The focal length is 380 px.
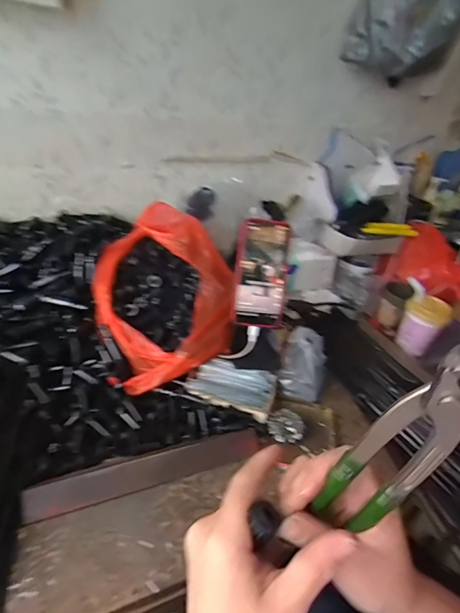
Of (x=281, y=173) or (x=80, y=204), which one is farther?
(x=281, y=173)

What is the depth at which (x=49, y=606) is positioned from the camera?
0.362 meters

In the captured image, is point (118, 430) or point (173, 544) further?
point (118, 430)

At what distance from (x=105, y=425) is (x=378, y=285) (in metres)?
0.687

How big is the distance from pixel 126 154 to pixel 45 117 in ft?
0.511

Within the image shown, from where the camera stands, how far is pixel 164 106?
0.768 m

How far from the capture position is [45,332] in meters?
0.575

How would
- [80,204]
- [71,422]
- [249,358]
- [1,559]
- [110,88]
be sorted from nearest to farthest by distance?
[1,559] → [71,422] → [249,358] → [110,88] → [80,204]

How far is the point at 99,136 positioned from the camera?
74.3cm

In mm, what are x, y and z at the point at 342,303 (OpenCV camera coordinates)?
(253, -6, 865)

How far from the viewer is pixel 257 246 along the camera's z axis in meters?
0.590

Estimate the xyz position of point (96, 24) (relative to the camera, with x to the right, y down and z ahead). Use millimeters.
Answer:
(-221, -469, 638)

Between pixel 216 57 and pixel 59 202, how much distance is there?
0.427 metres

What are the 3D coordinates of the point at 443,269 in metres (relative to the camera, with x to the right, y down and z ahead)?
(0.522, -0.090, 0.942)

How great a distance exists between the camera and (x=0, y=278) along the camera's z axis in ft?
2.080

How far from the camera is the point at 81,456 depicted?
480 mm

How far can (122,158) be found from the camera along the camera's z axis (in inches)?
30.82

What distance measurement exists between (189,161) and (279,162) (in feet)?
0.710

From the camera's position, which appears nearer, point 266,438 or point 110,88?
point 266,438

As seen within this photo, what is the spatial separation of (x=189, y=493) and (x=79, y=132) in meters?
0.658

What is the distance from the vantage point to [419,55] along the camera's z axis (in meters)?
0.722

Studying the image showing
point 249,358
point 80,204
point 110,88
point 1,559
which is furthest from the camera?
point 80,204

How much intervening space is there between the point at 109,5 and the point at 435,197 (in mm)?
980
